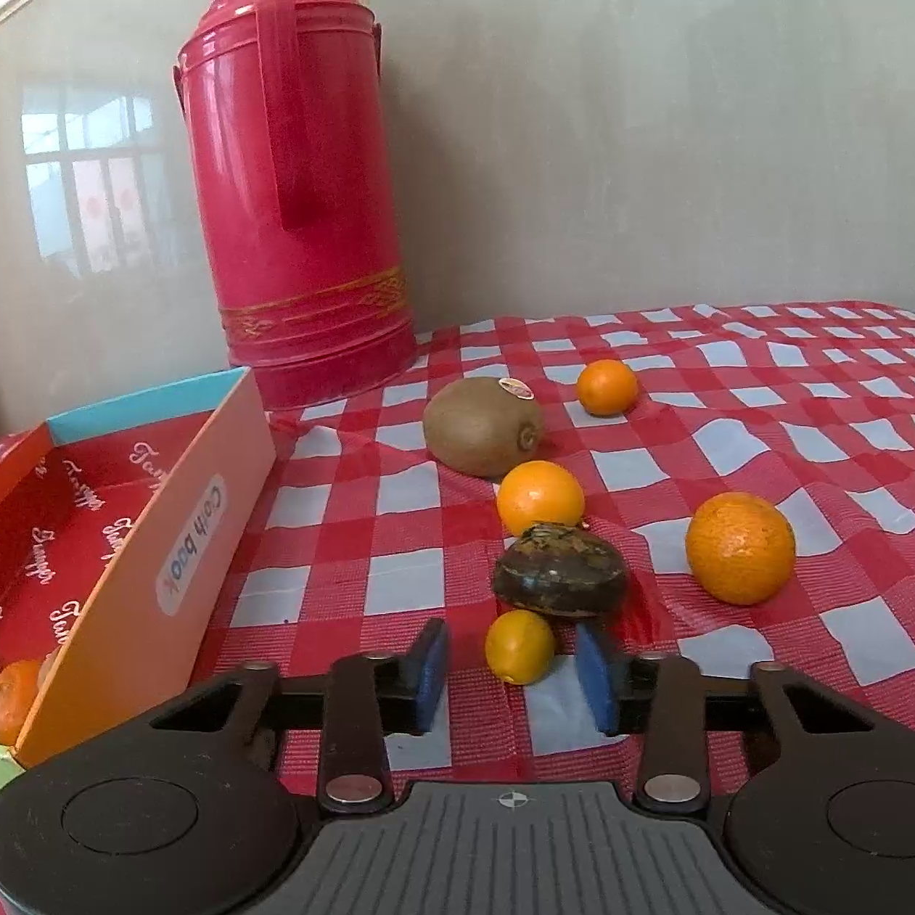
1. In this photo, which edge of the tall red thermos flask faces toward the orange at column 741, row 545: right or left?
Right
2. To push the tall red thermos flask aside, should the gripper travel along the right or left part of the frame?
Left
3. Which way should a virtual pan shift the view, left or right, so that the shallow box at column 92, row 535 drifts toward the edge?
Right
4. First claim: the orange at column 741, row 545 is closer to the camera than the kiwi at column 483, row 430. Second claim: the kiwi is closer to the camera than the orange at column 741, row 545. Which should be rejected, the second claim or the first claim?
The second claim
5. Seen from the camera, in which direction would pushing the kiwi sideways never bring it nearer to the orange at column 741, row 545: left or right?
Left
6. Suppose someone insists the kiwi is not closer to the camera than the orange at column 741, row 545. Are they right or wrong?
Right
